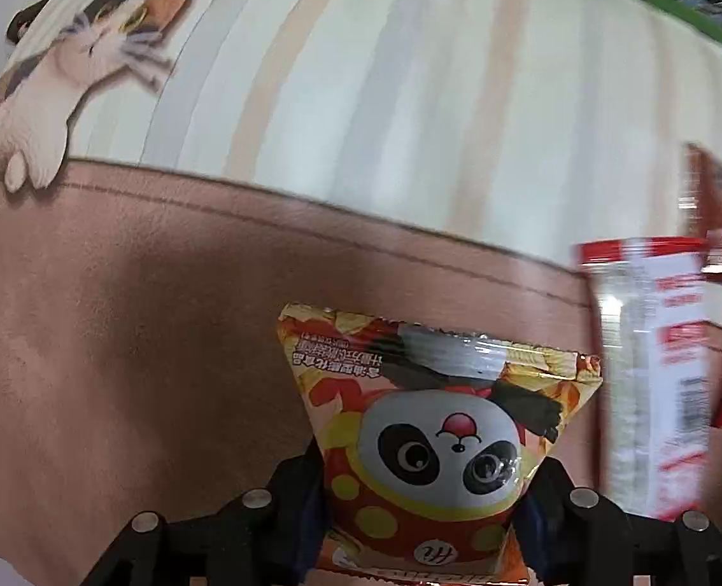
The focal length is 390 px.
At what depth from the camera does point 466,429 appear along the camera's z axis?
71 millimetres

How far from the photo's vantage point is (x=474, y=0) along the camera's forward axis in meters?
0.117

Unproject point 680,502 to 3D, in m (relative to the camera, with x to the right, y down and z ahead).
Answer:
(0.126, 0.084, 0.101)

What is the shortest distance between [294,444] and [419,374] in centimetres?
6.5

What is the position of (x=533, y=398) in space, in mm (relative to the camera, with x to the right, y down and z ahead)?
(34, 21, 70)

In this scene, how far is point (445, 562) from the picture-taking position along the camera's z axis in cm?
7.1

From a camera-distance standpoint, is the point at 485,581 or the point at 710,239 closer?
the point at 485,581

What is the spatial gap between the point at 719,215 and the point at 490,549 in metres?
0.150

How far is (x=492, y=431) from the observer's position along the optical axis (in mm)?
70

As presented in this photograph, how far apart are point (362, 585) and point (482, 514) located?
0.257ft

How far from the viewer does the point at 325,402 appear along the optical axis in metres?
0.080

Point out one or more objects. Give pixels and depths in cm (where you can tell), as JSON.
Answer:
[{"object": "cat-print mat", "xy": [128, 335]}, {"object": "small orange panda snack packet", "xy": [433, 450], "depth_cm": 7.2}]

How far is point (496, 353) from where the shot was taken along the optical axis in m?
0.075

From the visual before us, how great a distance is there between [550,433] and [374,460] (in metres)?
0.037

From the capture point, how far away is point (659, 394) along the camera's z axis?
10.7 cm

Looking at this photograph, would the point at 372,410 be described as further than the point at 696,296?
No

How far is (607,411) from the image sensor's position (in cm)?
11.0

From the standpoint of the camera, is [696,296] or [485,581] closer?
[485,581]
